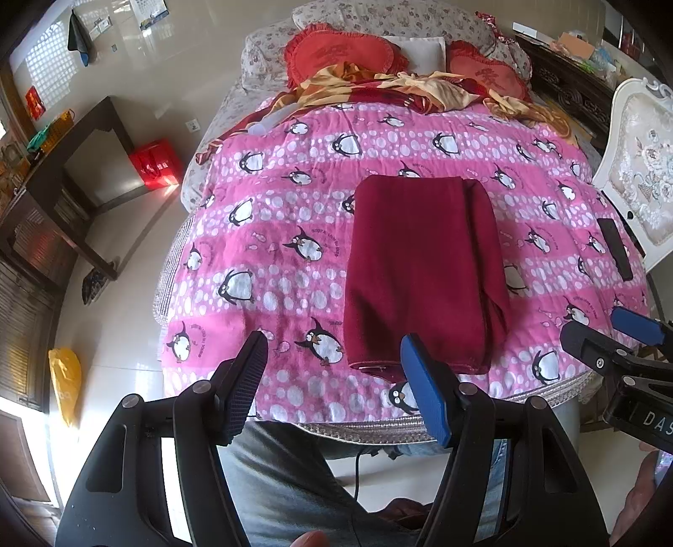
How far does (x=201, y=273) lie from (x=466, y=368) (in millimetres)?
363

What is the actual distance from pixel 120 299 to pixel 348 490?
134.3 cm

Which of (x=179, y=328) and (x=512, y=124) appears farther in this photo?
(x=512, y=124)

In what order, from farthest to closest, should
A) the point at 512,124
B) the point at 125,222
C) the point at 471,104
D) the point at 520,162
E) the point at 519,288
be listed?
1. the point at 125,222
2. the point at 471,104
3. the point at 512,124
4. the point at 520,162
5. the point at 519,288

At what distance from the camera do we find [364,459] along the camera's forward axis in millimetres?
637

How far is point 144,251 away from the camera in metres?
1.143

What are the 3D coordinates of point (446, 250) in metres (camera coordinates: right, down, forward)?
(0.132, -0.029, 0.281)

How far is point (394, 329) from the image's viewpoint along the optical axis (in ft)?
0.859

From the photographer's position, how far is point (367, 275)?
10.92 inches

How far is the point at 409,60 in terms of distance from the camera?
2.124ft

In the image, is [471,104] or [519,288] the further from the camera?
[471,104]

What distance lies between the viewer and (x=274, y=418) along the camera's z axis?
0.779 feet

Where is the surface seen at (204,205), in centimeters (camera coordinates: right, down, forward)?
(-25.1, -13.8, 44.8)

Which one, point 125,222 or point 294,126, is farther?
point 125,222

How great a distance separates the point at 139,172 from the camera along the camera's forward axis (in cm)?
123.6

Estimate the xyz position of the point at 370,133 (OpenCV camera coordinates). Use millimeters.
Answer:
(70, -264, 427)

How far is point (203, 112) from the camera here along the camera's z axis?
113.8 cm

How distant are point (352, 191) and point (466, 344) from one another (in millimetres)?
285

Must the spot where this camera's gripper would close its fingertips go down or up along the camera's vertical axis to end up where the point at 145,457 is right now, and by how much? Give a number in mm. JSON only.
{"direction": "down", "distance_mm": 21}

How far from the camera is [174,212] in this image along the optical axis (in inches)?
49.47

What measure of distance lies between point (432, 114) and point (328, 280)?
44.4cm

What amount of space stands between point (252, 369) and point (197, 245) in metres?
0.346

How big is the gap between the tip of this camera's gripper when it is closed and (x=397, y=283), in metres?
0.161

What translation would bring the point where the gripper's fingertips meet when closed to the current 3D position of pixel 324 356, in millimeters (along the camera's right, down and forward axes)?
(-9, 55, 149)

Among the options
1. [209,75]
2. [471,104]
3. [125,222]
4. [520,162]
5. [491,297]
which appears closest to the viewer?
[491,297]

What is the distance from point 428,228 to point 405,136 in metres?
0.237

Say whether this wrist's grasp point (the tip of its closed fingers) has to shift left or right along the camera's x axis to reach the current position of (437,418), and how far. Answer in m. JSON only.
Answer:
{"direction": "right", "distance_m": 0.034}
